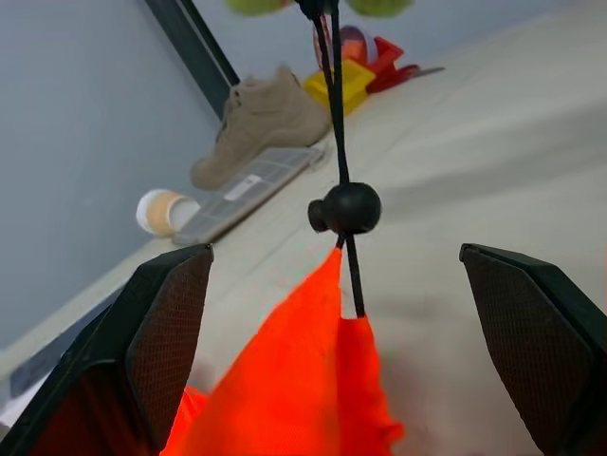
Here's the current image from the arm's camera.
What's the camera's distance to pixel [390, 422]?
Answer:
0.127m
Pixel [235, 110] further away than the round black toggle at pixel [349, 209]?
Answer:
yes
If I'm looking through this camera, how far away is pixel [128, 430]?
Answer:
0.061m
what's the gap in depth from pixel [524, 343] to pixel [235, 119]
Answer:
0.522m
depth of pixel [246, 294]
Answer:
0.281m
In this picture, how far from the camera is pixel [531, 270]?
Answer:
0.075m
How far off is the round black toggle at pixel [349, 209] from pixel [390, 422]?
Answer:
0.076m
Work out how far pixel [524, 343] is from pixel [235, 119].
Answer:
0.579m
